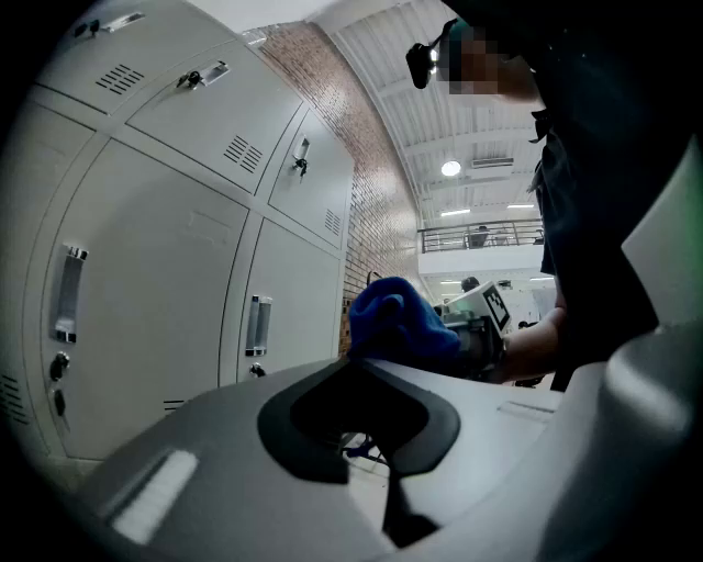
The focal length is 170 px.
Check whether the camera can see a blue cloth.
Yes.
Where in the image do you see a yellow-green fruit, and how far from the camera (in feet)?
Not found.
Would you say the spot at pixel <410, 137> is behind the spot at pixel <256, 177>, depth-wise, from the camera's view?
Yes.
